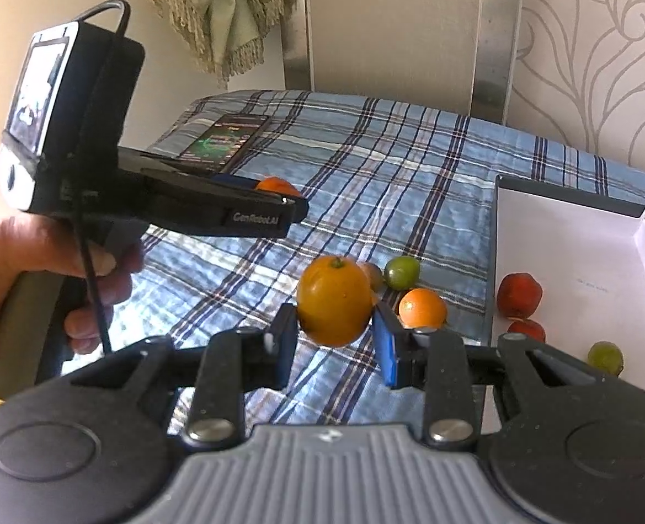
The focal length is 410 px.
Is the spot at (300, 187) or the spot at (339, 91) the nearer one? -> spot at (300, 187)
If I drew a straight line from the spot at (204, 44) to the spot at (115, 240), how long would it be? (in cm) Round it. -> 51
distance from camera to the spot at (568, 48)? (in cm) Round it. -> 47
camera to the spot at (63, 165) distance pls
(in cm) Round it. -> 13
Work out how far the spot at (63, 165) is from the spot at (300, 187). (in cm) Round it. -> 31
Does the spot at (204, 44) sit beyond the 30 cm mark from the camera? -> yes
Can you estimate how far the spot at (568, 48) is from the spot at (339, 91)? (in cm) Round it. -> 39
